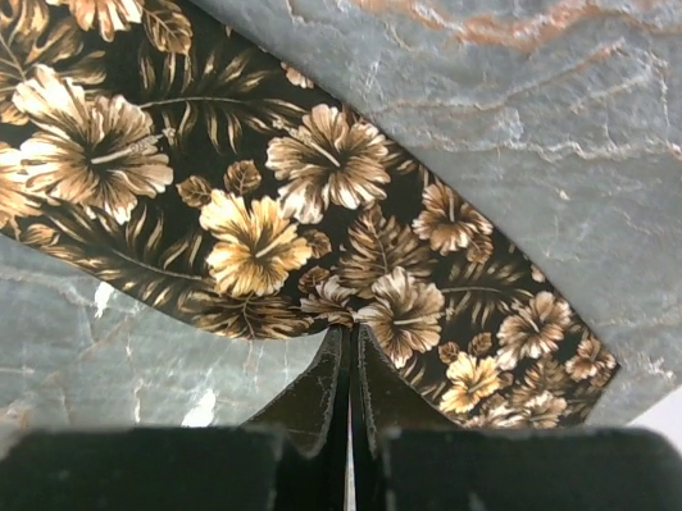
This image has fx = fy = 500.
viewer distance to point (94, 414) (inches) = 6.8
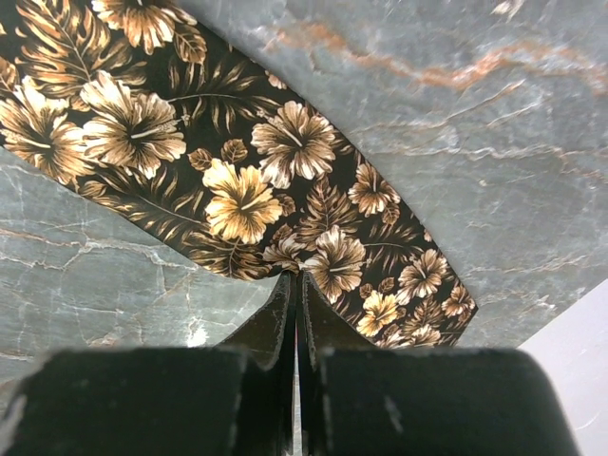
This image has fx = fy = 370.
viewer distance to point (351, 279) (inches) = 6.7
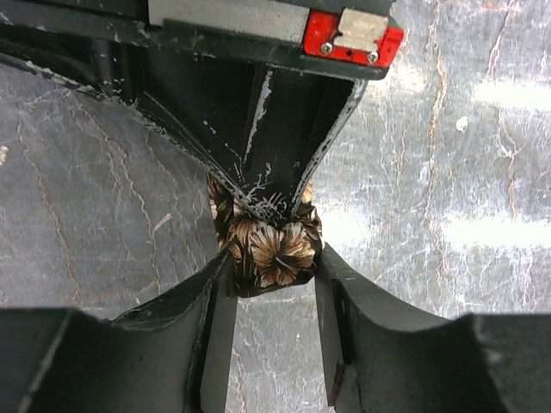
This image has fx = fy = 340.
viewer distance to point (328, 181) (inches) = 6.3
